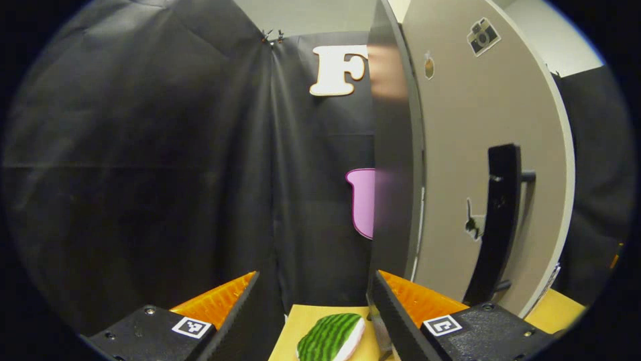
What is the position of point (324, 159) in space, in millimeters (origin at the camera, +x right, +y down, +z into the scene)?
(14, -89, 791)

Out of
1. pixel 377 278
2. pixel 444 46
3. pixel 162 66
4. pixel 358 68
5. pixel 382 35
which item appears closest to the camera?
pixel 377 278

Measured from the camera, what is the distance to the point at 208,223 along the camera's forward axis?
480 millimetres

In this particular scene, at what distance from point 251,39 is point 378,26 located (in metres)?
0.508

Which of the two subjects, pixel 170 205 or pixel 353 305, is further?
pixel 353 305

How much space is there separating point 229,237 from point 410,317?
23.34 inches

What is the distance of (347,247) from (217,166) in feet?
1.875

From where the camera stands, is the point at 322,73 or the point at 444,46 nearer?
the point at 444,46

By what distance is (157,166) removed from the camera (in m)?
0.319

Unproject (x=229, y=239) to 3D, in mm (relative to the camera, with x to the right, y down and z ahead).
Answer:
(-267, 199, 570)

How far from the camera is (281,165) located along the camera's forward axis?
0.814m

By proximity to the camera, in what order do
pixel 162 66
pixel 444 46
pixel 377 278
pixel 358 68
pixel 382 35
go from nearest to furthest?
pixel 377 278, pixel 444 46, pixel 162 66, pixel 382 35, pixel 358 68

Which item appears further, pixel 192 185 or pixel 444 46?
pixel 192 185

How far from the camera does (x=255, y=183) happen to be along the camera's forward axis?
70.9 cm

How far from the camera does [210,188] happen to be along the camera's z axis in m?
0.498

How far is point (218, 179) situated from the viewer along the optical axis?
528mm

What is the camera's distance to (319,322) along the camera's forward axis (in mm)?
480

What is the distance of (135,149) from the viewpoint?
25.8 cm

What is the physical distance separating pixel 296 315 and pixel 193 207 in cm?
57.5

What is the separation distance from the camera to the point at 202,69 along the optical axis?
15.89 inches

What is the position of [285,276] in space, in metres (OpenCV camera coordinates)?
(-0.146, 0.461, 0.811)

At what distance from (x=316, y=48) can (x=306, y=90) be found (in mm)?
246

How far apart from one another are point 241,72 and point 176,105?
346 mm
